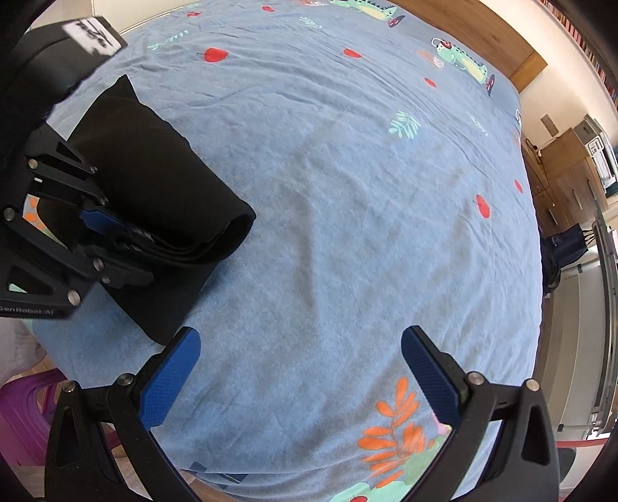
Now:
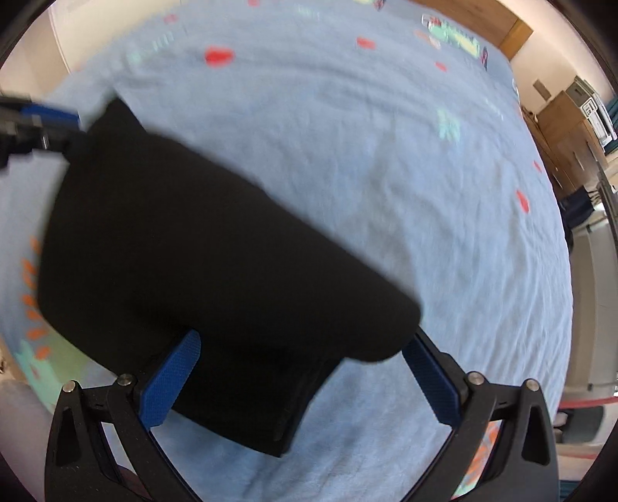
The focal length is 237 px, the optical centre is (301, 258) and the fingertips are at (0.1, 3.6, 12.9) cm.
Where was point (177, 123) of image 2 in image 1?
[166, 101]
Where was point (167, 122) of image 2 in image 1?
[159, 99]
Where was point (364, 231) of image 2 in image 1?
[275, 190]
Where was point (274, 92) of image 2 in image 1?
[246, 84]
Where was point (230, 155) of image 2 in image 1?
[194, 127]
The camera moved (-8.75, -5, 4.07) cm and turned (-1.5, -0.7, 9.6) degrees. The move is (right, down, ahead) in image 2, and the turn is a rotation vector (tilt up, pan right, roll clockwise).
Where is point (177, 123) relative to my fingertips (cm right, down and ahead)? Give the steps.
In image 1: (166, 101)
Lens distortion: too large to triangulate
Depth ≈ 19.3 cm
Right of the camera ≈ -12.8 cm
Down from the camera ≈ -14.0 cm
From the fingertips = (right, down, depth) - fingertips = (-12.8, -14.0, 19.3) - (0.1, 3.6, 12.9) = (-12.9, -17.6, 6.4) cm
Between the fingers? no
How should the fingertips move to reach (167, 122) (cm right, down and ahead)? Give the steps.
In image 1: (159, 99)
Lens distortion: too large to triangulate
Depth ≈ 19.2 cm
Right of the camera ≈ -14.3 cm
Down from the camera ≈ -14.6 cm
From the fingertips = (right, down, depth) - fingertips = (-14.3, -14.6, 19.2) - (0.1, 3.6, 12.9) = (-14.4, -18.2, 6.3) cm
Between the fingers? no
